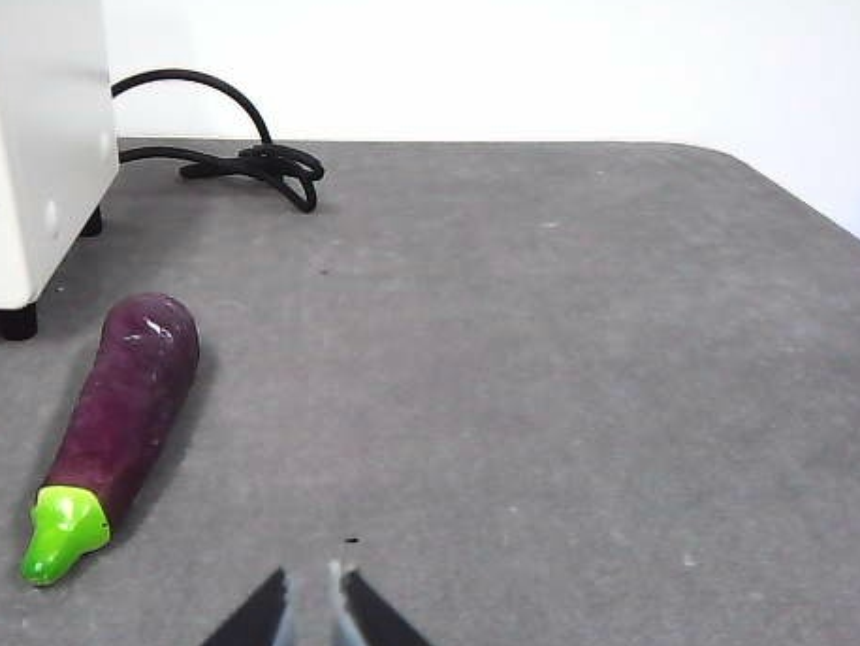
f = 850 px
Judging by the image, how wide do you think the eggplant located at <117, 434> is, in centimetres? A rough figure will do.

3

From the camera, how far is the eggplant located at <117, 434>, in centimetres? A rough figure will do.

31

